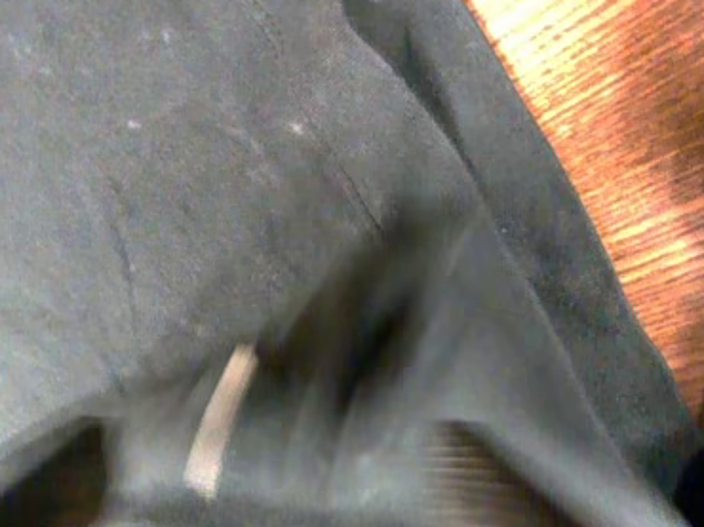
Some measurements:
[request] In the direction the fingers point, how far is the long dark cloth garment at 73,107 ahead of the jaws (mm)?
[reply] about 84 mm
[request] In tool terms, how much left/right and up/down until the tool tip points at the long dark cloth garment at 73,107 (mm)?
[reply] left by 52 mm, up by 32 mm
